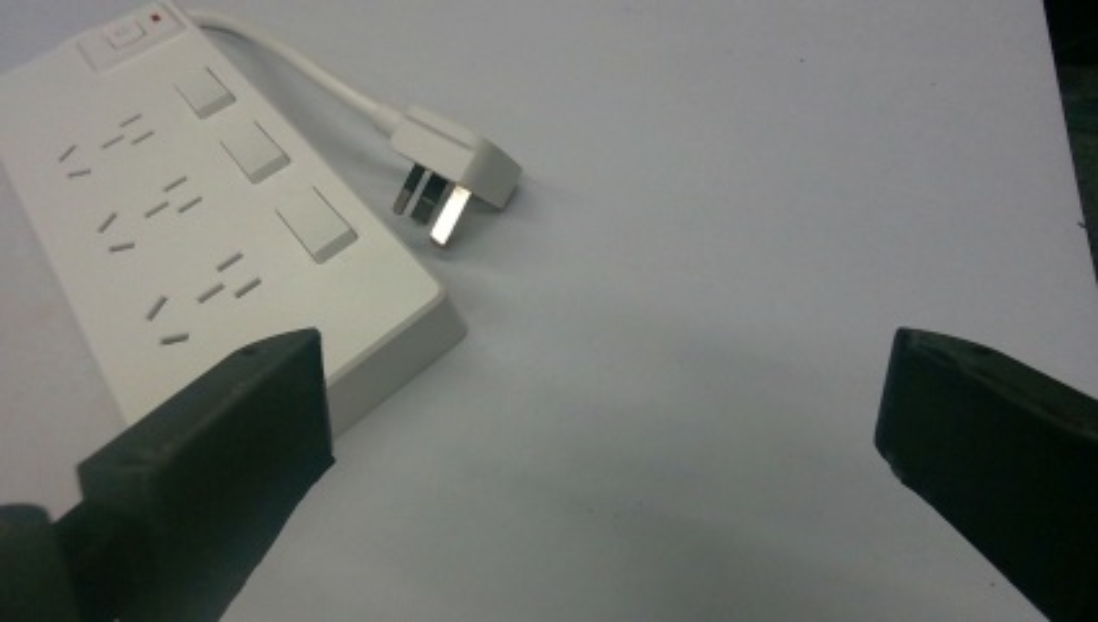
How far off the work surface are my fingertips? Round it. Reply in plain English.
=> The drop is 2 inches.
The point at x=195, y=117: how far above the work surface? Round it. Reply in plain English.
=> Its height is 1 inch.
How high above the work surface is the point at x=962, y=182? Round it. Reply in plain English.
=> It's 0 inches up.
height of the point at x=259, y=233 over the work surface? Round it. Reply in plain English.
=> Its height is 1 inch.
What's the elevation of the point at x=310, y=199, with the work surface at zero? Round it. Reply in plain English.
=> Its height is 1 inch.
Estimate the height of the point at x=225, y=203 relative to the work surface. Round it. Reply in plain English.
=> Its height is 1 inch.
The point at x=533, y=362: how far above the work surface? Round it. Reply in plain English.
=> Its height is 0 inches.
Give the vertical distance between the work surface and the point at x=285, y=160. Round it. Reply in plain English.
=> Its height is 1 inch.
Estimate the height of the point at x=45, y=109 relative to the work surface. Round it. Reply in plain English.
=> It's 1 inch up.
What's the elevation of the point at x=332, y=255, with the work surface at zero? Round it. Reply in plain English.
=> It's 1 inch up.
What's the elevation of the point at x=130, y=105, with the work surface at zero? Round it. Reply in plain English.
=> Its height is 1 inch.
